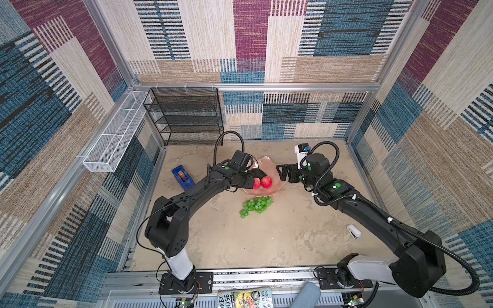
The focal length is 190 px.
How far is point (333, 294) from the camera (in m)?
0.727
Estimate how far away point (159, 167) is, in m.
1.134
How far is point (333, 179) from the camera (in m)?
0.627
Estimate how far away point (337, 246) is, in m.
0.838
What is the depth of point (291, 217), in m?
0.922
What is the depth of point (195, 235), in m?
0.869
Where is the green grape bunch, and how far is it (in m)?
(258, 204), 0.900 m
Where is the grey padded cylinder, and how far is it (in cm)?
(309, 295), 69.6 cm
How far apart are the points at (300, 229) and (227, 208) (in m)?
0.352
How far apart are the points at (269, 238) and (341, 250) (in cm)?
30.3
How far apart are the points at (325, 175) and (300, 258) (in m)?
0.420
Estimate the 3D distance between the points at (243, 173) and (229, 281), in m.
0.425
